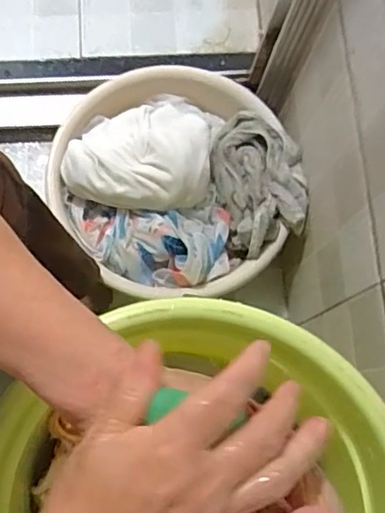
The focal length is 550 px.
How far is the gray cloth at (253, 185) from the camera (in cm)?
69.9
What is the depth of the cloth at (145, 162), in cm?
67.9
